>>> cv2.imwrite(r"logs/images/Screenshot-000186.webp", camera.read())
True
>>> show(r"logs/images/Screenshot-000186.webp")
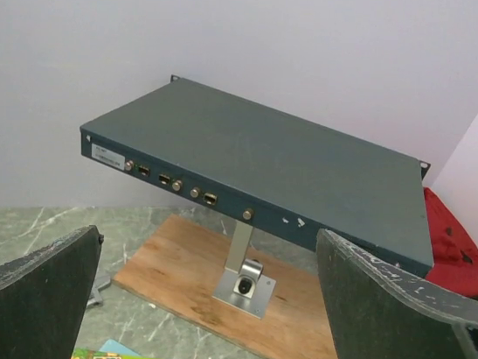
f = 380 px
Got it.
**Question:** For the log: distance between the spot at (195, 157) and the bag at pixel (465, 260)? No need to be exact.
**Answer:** about 76 cm

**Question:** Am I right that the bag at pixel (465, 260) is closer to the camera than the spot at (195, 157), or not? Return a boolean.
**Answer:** false

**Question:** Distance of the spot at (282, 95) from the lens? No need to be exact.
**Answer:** about 80 cm

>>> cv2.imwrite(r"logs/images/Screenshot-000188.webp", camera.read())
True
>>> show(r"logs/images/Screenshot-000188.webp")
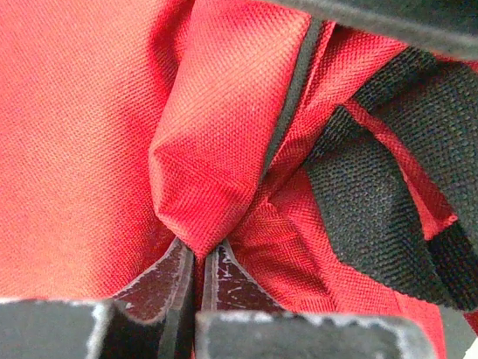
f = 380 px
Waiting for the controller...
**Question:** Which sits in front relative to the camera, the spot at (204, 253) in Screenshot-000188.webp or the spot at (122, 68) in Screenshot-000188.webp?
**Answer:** the spot at (204, 253) in Screenshot-000188.webp

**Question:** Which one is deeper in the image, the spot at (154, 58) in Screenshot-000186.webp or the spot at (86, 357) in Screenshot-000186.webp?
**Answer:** the spot at (154, 58) in Screenshot-000186.webp

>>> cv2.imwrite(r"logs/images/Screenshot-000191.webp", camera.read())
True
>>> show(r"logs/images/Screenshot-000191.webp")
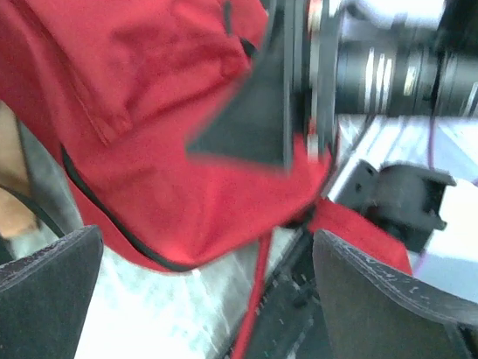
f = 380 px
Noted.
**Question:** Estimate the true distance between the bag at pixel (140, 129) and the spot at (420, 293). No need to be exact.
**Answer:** about 31 cm

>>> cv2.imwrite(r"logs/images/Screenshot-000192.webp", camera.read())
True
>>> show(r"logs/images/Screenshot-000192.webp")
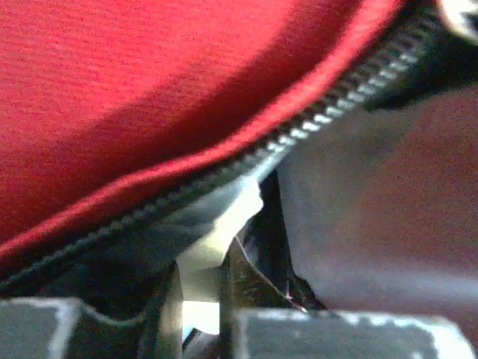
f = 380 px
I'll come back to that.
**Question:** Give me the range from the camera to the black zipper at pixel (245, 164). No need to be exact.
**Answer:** about 7 cm

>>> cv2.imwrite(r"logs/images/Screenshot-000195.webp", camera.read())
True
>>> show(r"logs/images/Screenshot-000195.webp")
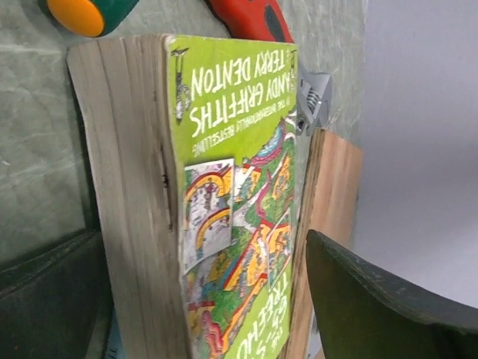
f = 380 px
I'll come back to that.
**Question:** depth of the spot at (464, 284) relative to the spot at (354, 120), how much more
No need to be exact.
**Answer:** about 11 cm

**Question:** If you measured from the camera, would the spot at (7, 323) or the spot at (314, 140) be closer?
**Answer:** the spot at (7, 323)

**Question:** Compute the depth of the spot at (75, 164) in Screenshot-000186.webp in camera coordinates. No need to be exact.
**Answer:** about 75 cm

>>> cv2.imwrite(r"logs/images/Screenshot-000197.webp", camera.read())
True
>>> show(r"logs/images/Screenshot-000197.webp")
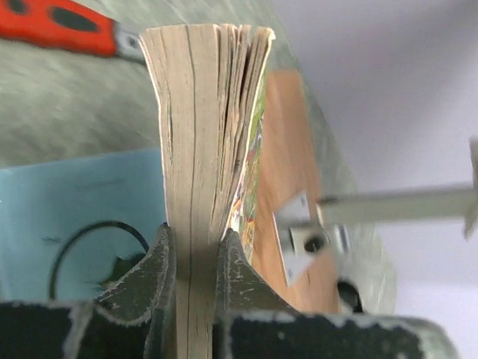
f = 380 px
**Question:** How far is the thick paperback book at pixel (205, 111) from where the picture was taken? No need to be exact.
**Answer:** about 13 cm

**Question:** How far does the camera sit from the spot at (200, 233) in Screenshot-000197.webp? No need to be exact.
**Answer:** about 13 cm

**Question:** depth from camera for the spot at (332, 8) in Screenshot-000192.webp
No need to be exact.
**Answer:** about 6 cm

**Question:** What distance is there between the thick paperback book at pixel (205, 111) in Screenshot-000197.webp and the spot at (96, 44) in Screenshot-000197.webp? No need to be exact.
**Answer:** about 19 cm

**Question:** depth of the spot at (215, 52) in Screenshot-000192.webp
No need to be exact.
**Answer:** about 7 cm

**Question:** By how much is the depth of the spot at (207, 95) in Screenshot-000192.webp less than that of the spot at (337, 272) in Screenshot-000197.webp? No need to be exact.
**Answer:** 59 cm

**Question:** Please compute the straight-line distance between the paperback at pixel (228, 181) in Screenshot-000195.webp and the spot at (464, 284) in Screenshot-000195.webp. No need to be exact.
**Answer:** about 68 cm

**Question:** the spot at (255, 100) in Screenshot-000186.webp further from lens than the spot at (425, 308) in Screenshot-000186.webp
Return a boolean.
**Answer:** true

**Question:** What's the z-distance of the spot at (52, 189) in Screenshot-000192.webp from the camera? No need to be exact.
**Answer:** about 7 cm

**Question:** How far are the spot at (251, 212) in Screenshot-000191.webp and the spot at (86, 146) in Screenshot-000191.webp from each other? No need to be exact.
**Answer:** about 16 cm

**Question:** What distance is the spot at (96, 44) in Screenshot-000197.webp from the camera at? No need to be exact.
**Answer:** about 28 cm

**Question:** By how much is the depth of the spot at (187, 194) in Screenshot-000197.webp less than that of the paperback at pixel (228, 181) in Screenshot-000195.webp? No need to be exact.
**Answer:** 2 cm

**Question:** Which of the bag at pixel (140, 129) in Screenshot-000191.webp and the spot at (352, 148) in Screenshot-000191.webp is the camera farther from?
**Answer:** the spot at (352, 148) in Screenshot-000191.webp

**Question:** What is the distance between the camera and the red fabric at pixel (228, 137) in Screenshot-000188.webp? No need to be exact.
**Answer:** about 11 cm

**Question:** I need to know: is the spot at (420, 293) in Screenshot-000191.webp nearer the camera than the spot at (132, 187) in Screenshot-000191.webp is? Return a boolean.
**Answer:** true

